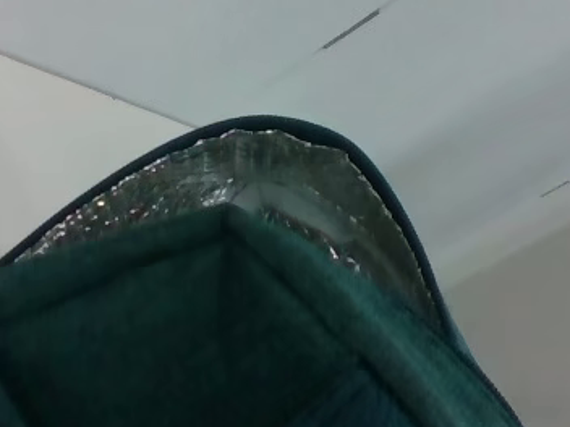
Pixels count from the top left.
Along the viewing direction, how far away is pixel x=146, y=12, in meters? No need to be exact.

~0.52 m

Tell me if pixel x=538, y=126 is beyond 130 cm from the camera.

No

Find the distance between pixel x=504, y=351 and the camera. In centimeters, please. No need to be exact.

~163 cm

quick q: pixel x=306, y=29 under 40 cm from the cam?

No

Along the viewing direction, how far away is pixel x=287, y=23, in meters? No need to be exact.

~0.59 m

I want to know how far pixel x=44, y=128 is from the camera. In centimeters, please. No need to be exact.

~51 cm

